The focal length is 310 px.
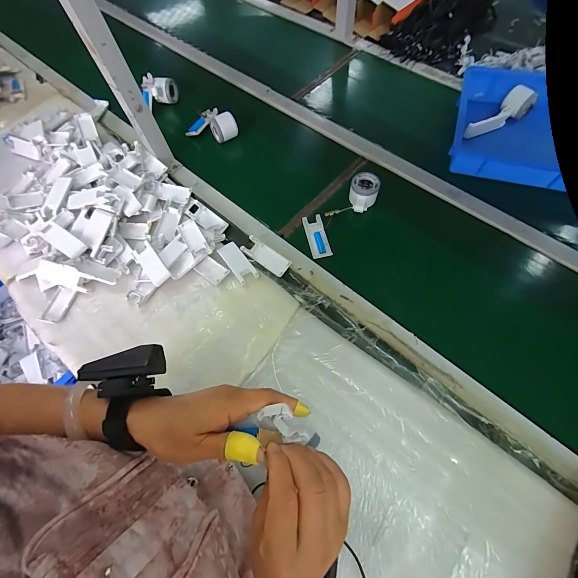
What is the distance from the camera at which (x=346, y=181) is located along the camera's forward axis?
69.7 centimetres

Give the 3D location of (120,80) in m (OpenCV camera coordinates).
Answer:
(-0.313, -0.387, 0.568)

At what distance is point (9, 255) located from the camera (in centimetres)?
64.2

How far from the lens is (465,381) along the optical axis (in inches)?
19.60

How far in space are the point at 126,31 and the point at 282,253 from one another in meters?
1.05

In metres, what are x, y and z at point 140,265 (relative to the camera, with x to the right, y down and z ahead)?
(-0.297, -0.047, 0.611)

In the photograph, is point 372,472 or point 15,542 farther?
point 372,472

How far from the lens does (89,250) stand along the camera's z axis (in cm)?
61.4

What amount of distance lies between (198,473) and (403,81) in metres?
1.03

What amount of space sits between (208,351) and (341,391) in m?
0.24

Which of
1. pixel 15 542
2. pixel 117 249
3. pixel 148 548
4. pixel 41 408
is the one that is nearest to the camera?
pixel 15 542

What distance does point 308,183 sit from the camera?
797 mm

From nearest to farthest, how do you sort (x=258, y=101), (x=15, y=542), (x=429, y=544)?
(x=15, y=542)
(x=429, y=544)
(x=258, y=101)

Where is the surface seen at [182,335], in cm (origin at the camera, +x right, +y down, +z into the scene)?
(-19.4, 8.4, 55.8)

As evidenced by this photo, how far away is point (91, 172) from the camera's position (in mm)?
680

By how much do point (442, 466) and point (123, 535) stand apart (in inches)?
16.33

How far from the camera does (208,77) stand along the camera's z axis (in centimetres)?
89.8

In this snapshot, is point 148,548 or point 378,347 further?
point 378,347

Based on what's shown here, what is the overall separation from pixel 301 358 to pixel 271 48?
3.509 ft

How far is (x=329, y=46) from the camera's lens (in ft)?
3.11

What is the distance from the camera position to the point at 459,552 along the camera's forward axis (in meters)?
0.41

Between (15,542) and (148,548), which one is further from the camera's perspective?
(148,548)

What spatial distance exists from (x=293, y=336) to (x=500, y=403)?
34.6cm
